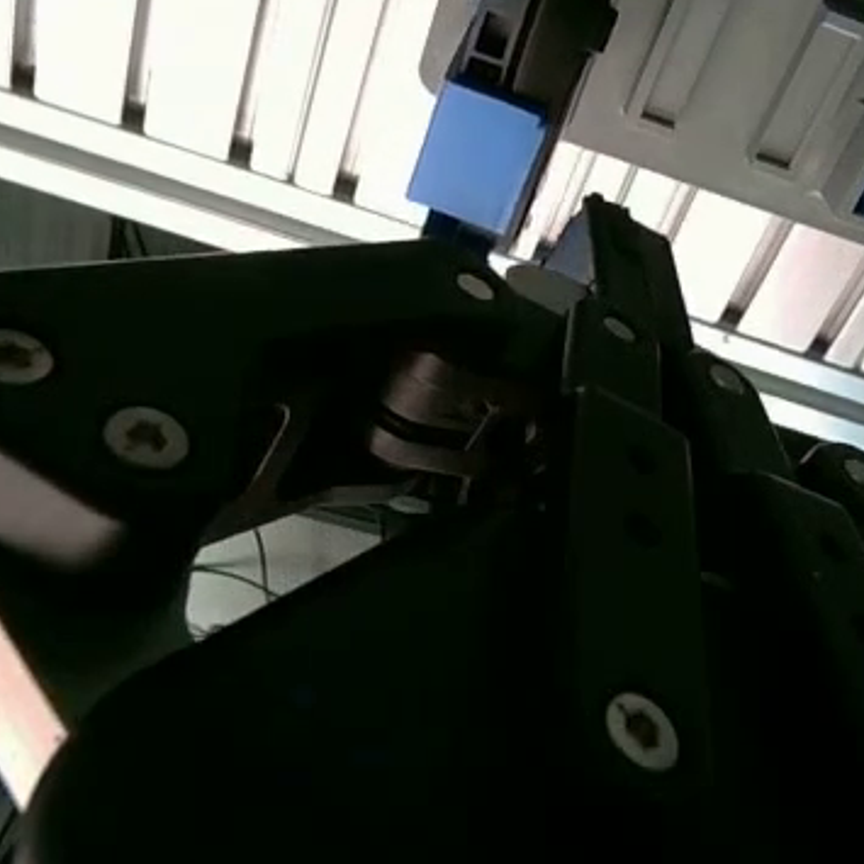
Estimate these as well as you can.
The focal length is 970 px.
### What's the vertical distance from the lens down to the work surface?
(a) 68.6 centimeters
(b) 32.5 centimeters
b

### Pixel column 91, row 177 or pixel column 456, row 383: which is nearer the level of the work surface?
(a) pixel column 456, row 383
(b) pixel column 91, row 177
b

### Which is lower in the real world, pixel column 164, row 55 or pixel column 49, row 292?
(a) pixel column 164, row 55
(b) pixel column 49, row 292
a

